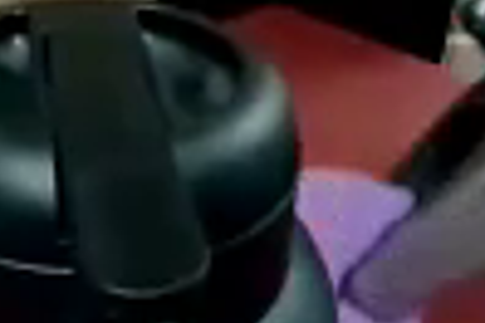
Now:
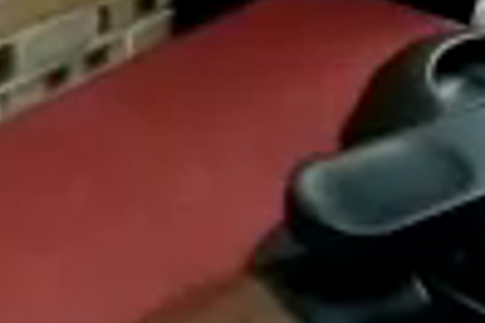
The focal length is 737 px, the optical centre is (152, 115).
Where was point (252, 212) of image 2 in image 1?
hidden
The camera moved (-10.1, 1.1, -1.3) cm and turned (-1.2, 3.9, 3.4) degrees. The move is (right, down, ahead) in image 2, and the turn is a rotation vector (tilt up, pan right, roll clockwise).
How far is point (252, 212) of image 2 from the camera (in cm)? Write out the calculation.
In image 1: hidden, so can't triangulate
Estimated depth ≈ 45.1 cm
